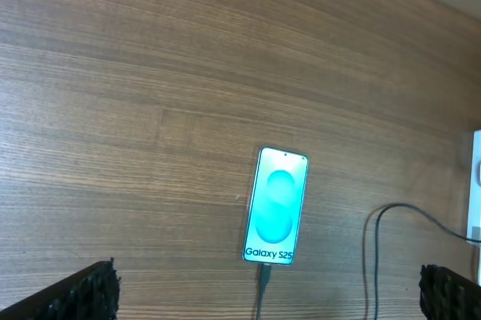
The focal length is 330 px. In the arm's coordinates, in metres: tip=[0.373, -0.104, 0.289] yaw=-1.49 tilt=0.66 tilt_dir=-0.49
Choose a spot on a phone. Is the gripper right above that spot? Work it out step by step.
Phone: pixel (282, 166)
Going straight down, the gripper lands at: (172, 214)
Offset right in the image ≈ 0.135 m
Offset up in the image ≈ 0.061 m
Image right, in the arm's axes = (cos(yaw), sin(yaw)) = (cos(-1.49), sin(-1.49)) = (0.081, -0.997)
Image up, in the arm's axes = (-sin(yaw), cos(yaw)) = (0.997, 0.081)
Move = offset right × image right + offset up × image up = 0.135 × (0.081, -0.997) + 0.061 × (0.997, 0.081) = (0.072, -0.130) m
Target = tip + move = (0.373, -0.104) + (0.072, -0.130) = (0.445, -0.234) m
Distance to move = √(0.072² + (-0.130)²) = 0.149 m
Lined up (within 0.02 m)? 0.149 ≥ 0.02, so no
